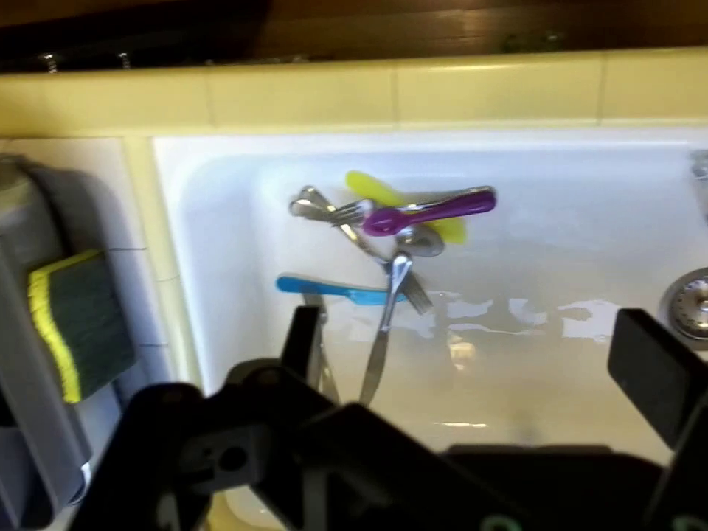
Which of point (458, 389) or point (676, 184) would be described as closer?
point (676, 184)

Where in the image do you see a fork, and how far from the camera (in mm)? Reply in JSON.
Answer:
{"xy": [417, 293], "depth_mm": 686}

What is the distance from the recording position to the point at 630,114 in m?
0.403

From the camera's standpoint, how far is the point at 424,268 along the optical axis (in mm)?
673

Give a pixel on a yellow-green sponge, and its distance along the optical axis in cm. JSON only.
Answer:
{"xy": [81, 324], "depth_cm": 47.2}

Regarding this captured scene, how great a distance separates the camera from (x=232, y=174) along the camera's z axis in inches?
24.20

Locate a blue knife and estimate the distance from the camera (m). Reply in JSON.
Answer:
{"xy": [334, 288], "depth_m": 0.702}

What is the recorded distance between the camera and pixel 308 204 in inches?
26.01

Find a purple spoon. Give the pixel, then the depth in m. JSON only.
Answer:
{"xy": [431, 212], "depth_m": 0.628}

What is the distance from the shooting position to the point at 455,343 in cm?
70.8

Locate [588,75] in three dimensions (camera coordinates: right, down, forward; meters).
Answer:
(0.173, -0.140, 0.397)

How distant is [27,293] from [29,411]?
0.315 ft

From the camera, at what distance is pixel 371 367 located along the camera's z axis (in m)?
0.741

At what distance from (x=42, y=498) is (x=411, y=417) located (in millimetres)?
455

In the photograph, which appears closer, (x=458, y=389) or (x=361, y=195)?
(x=361, y=195)

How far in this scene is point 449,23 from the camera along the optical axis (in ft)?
3.795

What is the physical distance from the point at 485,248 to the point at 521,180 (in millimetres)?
92

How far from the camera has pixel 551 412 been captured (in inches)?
28.50

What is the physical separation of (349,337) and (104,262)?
33.4 cm

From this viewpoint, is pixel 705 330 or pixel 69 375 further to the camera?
pixel 705 330

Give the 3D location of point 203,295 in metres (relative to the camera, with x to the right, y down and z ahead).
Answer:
(-0.163, 0.033, 0.590)

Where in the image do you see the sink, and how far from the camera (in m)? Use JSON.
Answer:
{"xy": [548, 244], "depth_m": 0.634}
